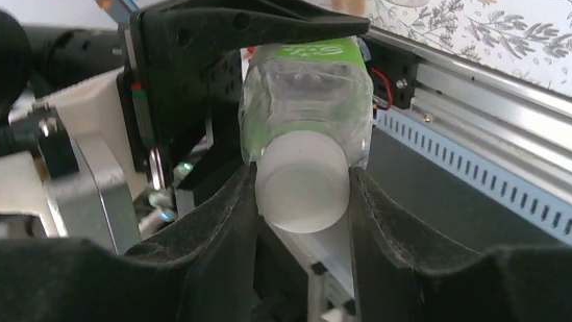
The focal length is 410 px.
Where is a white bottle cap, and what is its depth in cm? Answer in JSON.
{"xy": [303, 181], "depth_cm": 13.4}
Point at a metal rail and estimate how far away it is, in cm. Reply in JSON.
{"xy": [516, 131], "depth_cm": 38.6}
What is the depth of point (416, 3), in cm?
40.8
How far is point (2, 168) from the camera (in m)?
0.119
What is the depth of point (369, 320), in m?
0.095
